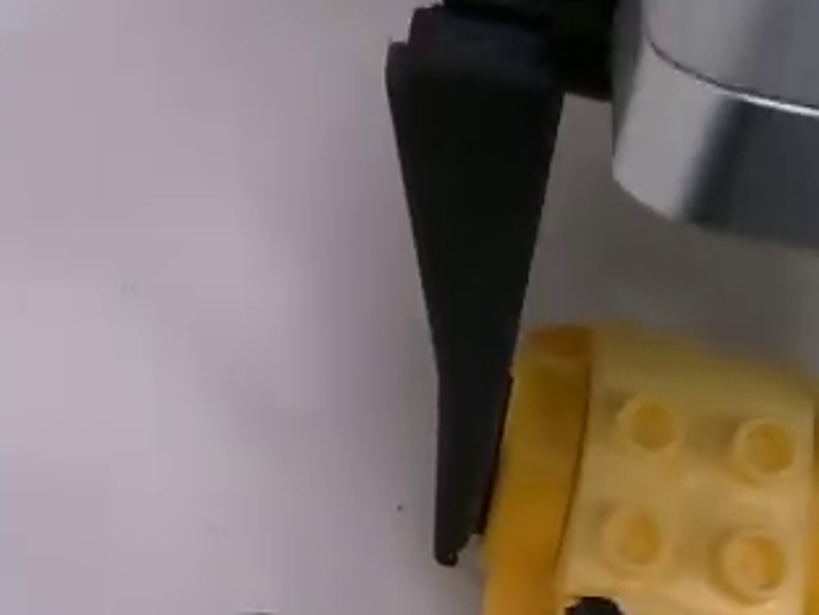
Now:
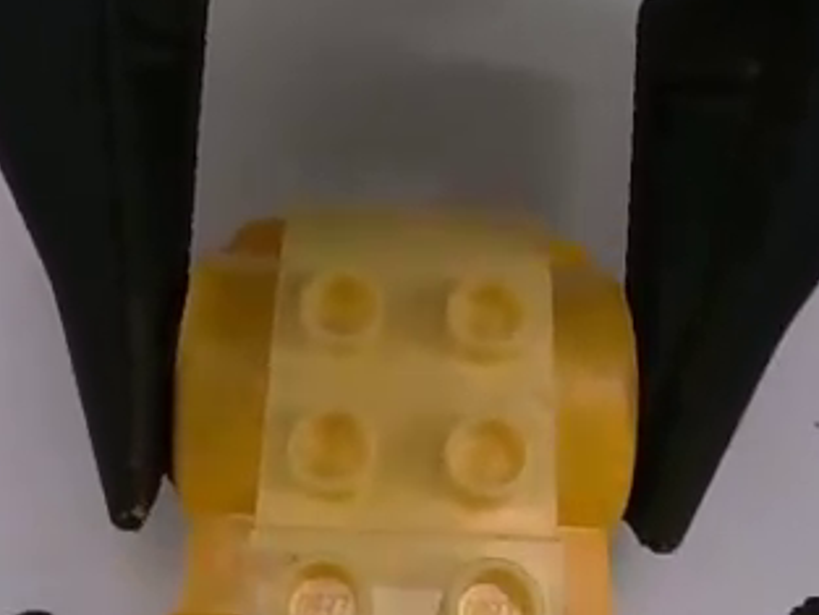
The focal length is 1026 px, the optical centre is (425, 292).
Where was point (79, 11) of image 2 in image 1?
[512, 199]
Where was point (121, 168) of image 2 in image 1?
[510, 309]
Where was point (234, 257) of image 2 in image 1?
[545, 356]
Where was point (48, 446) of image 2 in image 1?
[356, 479]
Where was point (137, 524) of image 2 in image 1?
[453, 562]
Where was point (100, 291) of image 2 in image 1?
[470, 394]
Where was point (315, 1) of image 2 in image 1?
[602, 118]
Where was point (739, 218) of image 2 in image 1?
out of view
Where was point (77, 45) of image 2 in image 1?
[503, 222]
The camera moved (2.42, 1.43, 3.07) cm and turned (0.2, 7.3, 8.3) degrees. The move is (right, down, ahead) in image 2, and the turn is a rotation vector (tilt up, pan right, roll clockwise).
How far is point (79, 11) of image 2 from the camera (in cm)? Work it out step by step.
Match in image 1: (512, 199)
Lens distortion: small
Corrected for the turn = (512, 199) rotated by (-0.2, -7.3, -8.3) degrees = (367, 201)
Shift in x = 367 - 79 = 288 px
Pixels from centre = 367 - 425 = -58 px
Depth = (focal length * move right - pixels from centre * move ahead) / shift = (1026 * 2.42 - (-58) * 3.07) / 288 = (2482.92 - (-178.06)) / 288 = 2660.98 / 288 = 9.2 cm
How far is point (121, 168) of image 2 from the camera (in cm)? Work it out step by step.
Match in image 1: (510, 309)
Lens distortion: small
Corrected for the turn = (510, 309) rotated by (-0.2, -7.3, -8.3) degrees = (381, 310)
Shift in x = 381 - 121 = 260 px
Pixels from centre = 381 - 425 = -44 px
Depth = (focal length * move right - pixels from centre * move ahead) / shift = (1026 * 2.42 - (-44) * 3.07) / 260 = (2482.92 - (-135.08)) / 260 = 2618 / 260 = 10.1 cm
